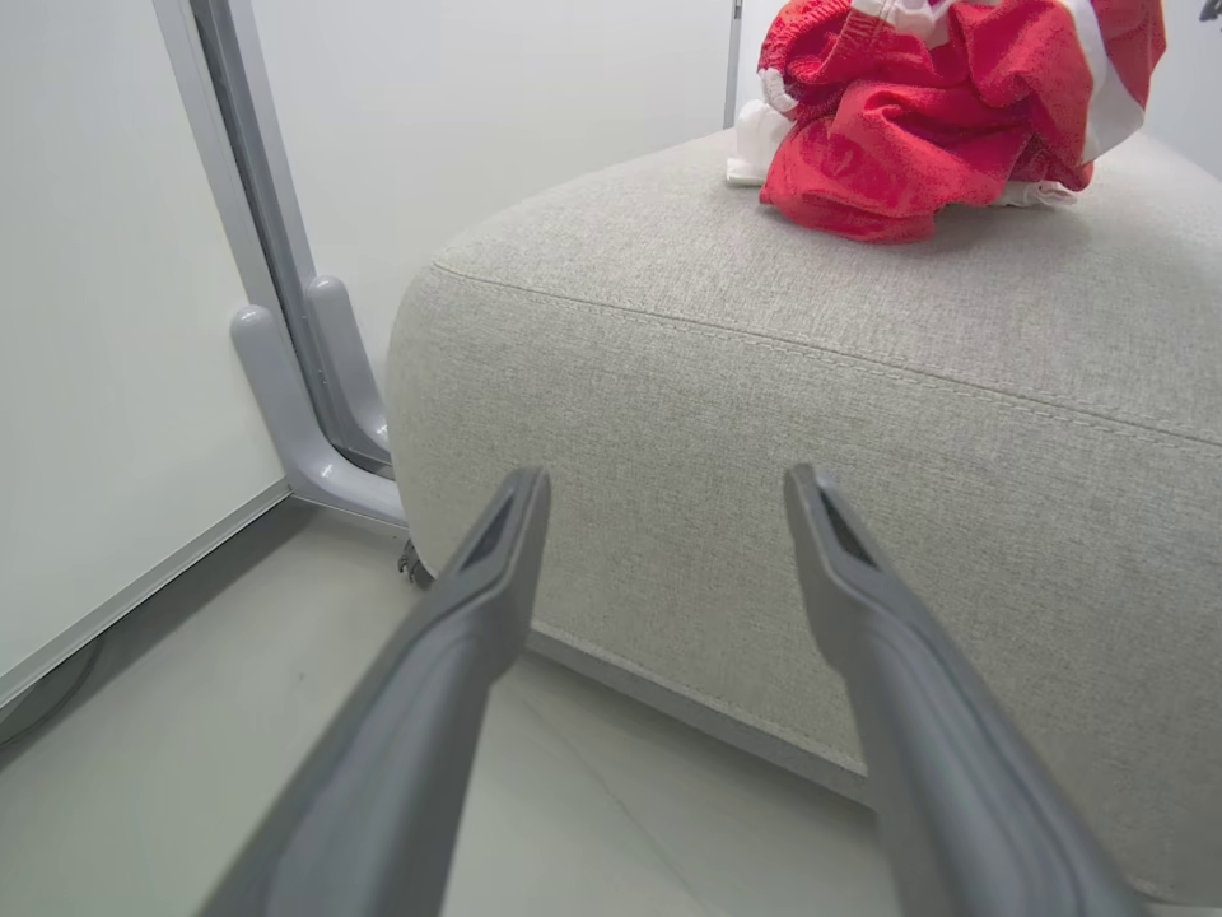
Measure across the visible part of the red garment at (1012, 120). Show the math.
Physical span ≈ 15.5 cm
Edges: (792, 120), (1141, 120)
Apparent span = 1141 - 792 = 349 px
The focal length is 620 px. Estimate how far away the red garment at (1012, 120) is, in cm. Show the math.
Depth = focal length · physical span / apparent span = 620 · 15.5 / 349 = 27.5 cm
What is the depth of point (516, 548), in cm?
8.8
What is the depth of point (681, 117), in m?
1.189
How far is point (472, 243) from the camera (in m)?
0.362
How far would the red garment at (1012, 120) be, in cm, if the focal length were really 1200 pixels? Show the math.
Depth = focal length · physical span / apparent span = 1200 · 15.5 / 349 = 53.3 cm
